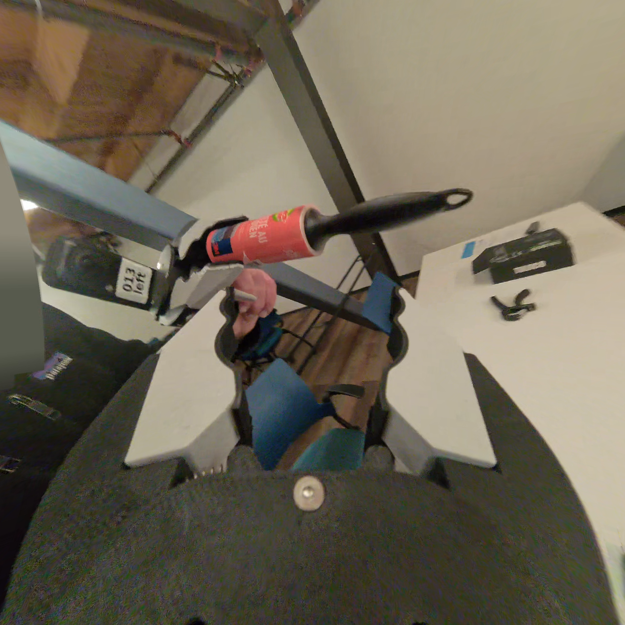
Next: pixel (45, 151) or pixel (185, 192), which is closer to the camera?
Answer:
pixel (45, 151)
how far away is pixel (542, 90) from pixel (185, 192)
[metres] Number only.
Answer:
4.21
Tell me how far into the scene pixel (82, 343) sits, measured from the camera. [metres] Number only.
Answer:
0.32
Say the depth of pixel (365, 224). [metres] Number only.
Answer:
0.13
Please tell me the depth of pixel (387, 99) as seen from the camera. [metres] Number only.
Answer:
2.41
How far are pixel (538, 130) and pixel (82, 343) from each other, in metres? Number only.
Answer:
3.16
what depth is pixel (542, 90) at
[metres] Number only.
Answer:
2.00
what is distance of pixel (538, 130) to the camera
[metres] Number only.
Answer:
2.13
